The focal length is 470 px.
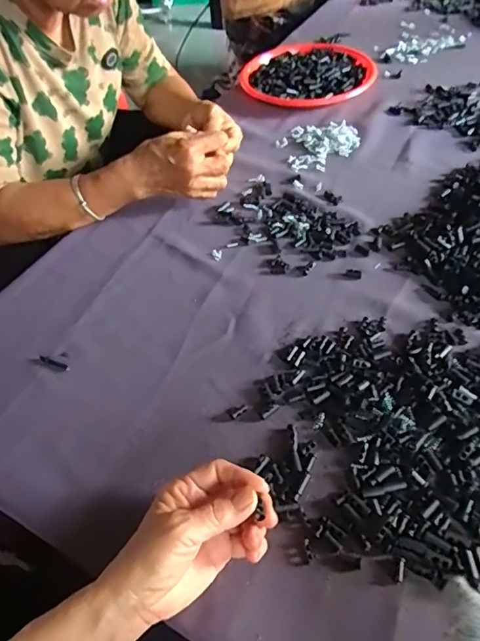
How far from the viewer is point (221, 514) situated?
31.3cm

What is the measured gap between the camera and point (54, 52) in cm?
66.4

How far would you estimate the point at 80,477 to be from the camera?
0.397 meters

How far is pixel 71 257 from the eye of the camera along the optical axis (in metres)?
0.591

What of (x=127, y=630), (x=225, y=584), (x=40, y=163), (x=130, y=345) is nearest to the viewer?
(x=127, y=630)

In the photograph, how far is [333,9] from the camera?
3.605 feet

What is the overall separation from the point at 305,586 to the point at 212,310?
0.280m

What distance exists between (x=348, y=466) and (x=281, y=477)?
0.182 feet

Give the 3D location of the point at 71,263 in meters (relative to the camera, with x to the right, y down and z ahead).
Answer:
(-0.209, -0.071, 0.584)

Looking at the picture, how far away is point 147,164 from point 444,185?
1.267 ft

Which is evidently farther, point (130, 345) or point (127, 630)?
point (130, 345)

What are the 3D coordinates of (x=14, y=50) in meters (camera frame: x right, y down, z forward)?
(-0.291, -0.348, 0.606)

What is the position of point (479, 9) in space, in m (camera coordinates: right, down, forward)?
(0.512, -0.665, 1.008)

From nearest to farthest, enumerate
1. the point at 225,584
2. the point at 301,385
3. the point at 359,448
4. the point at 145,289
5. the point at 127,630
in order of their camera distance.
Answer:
the point at 127,630, the point at 225,584, the point at 359,448, the point at 301,385, the point at 145,289

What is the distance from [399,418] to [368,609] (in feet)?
0.487

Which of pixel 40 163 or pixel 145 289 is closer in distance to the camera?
pixel 145 289

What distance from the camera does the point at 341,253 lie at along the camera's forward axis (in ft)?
1.806

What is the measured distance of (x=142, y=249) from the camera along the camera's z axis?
23.20 inches

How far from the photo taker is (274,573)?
0.344 metres

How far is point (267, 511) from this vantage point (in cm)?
32.4

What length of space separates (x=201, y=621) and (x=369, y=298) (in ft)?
1.105

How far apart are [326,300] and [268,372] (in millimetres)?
110

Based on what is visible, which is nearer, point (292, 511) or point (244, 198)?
point (292, 511)
